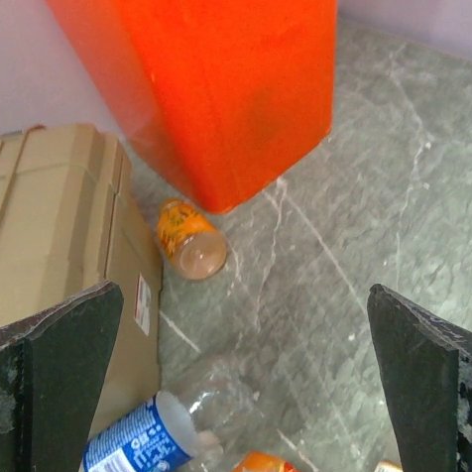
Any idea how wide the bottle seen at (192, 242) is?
2.3 inches
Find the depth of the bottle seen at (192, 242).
18.0 inches
